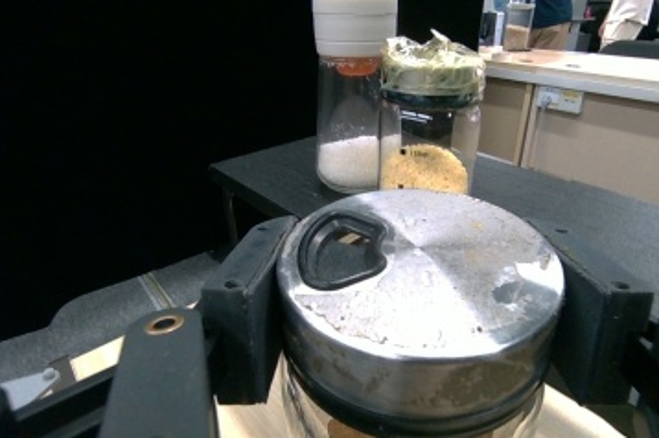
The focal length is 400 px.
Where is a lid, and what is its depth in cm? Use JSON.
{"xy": [422, 278], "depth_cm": 7.7}
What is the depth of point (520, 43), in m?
1.99
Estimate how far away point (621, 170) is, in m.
1.47
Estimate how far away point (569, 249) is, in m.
0.09
